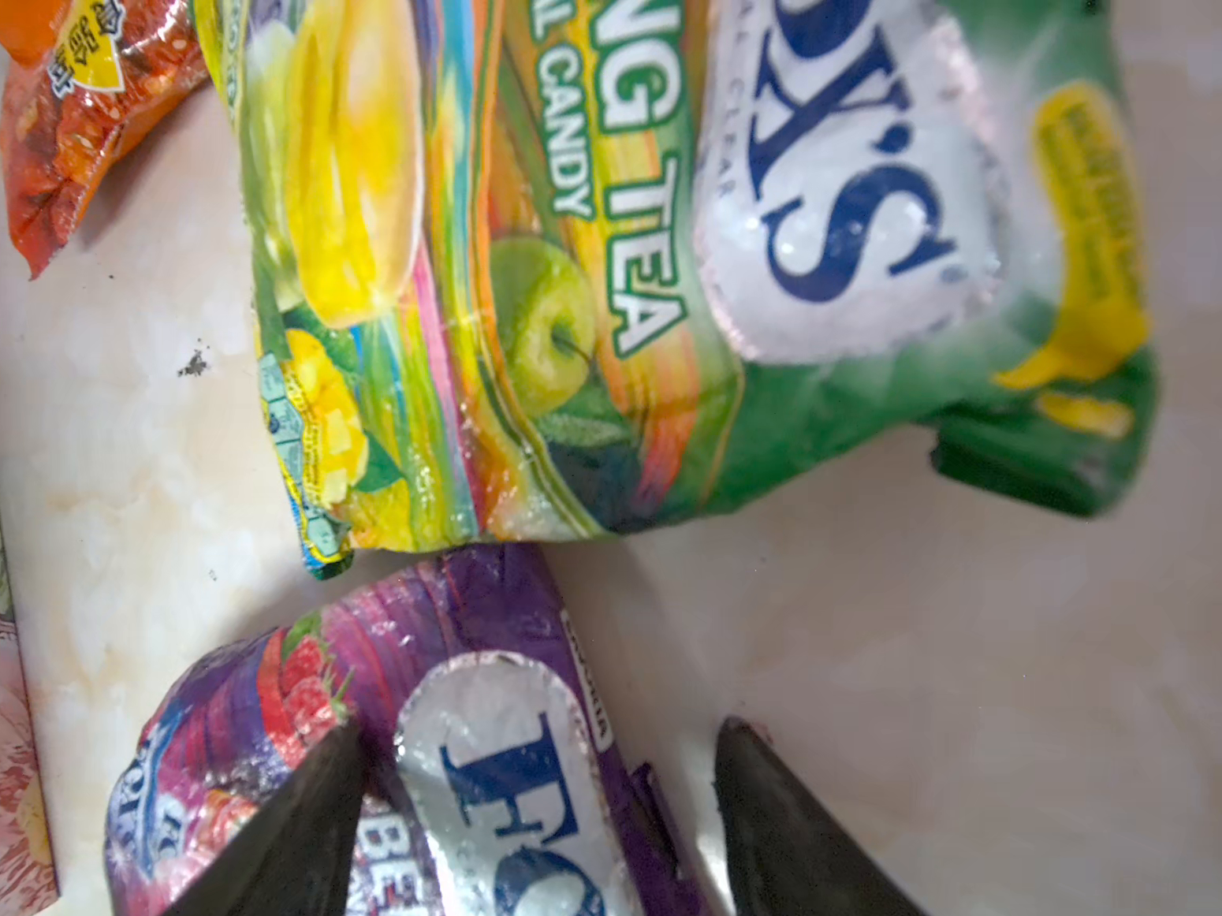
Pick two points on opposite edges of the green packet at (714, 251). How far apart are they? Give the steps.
True span ≈ 12.4 cm
Edges: (255, 287), (1138, 219)
Span in pixels = √((1138 - 255)² + (287 - 219)²) = 886 px
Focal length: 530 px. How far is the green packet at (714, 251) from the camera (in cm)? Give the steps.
Depth = focal length · true span / span in pixels = 530 · 12.4 / 886 = 7.4 cm
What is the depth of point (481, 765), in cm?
8.7
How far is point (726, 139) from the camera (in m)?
0.069
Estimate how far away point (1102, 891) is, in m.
0.074
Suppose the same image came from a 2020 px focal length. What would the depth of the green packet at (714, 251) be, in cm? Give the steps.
Depth = focal length · true span / span in pixels = 2020 · 12.4 / 886 = 28.3 cm
